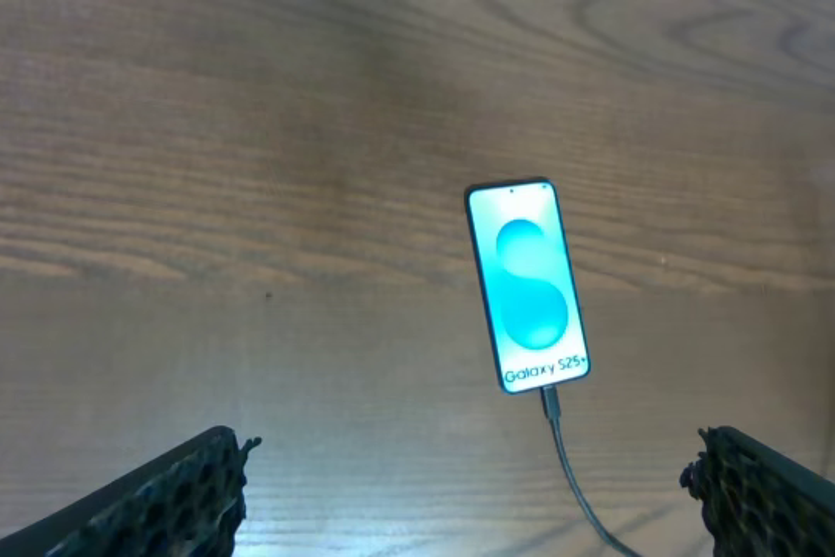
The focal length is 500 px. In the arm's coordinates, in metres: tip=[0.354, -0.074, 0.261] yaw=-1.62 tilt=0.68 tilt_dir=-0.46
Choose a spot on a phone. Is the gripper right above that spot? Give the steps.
Phone: pixel (514, 208)
Spot straight below the gripper: (345, 383)
Gap right in the picture ≈ 0.120 m
Gap up in the picture ≈ 0.134 m
Picture right, in the arm's axes = (cos(yaw), sin(yaw)) = (cos(-1.62), sin(-1.62)) = (-0.049, -0.999)
Picture up, in the arm's axes = (-sin(yaw), cos(yaw)) = (0.999, -0.049)
Move = gap right × picture right + gap up × picture up = 0.120 × (-0.049, -0.999) + 0.134 × (0.999, -0.049) = (0.128, -0.126) m
Target = tip + move = (0.354, -0.074) + (0.128, -0.126) = (0.482, -0.200) m
Distance to move = √(0.128² + (-0.126)²) = 0.180 m
Lined up (within 0.02 m)? 0.180 ≥ 0.02, so no
